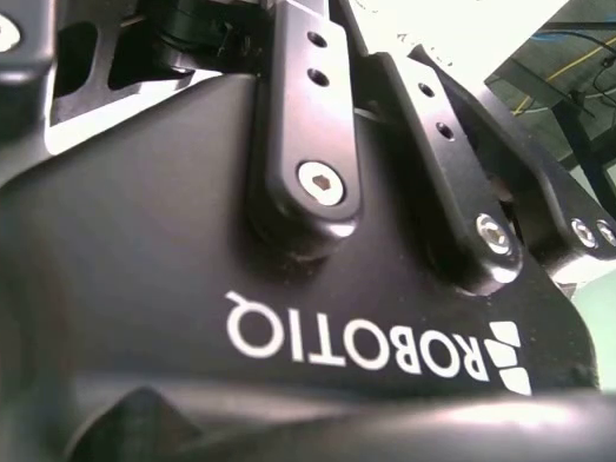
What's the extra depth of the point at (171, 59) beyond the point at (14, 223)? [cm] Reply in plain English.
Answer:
From the camera, the point at (171, 59) is more distant than the point at (14, 223) by 6.2 cm.
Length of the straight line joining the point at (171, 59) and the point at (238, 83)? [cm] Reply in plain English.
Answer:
Going straight from the point at (171, 59) to the point at (238, 83) covers 4.0 cm.
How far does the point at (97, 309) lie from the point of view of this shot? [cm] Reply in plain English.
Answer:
The point at (97, 309) lies at roughly 5.7 cm from the camera.
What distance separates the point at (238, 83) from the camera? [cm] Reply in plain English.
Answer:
The point at (238, 83) has a depth from the camera of 9.3 cm.
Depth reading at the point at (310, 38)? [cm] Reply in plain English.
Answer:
In this image, the depth of the point at (310, 38) is roughly 10.8 cm.
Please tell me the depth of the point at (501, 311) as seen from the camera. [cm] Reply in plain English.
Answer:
Seen from the camera, the point at (501, 311) lies at a depth of 8.9 cm.
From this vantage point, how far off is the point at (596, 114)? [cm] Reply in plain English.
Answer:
The point at (596, 114) is at a depth of 134.1 cm.
